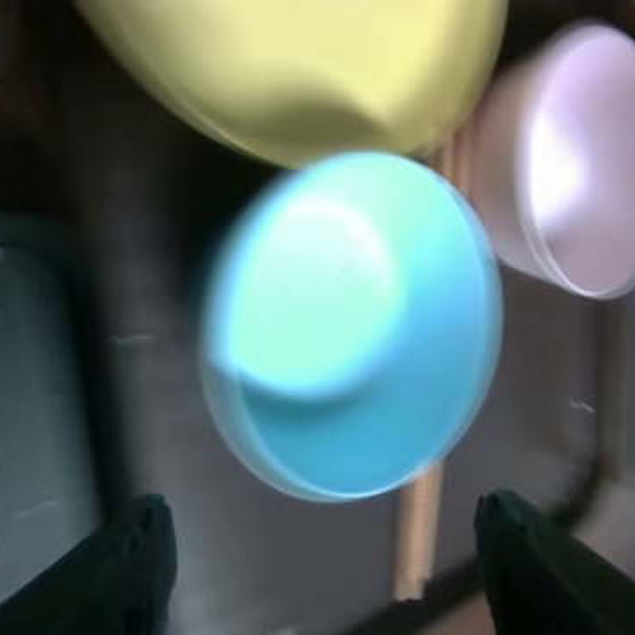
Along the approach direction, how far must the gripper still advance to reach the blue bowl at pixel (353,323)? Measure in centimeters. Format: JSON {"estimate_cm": 15.1}
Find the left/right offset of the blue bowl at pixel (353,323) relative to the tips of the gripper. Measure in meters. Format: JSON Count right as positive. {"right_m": 0.015}
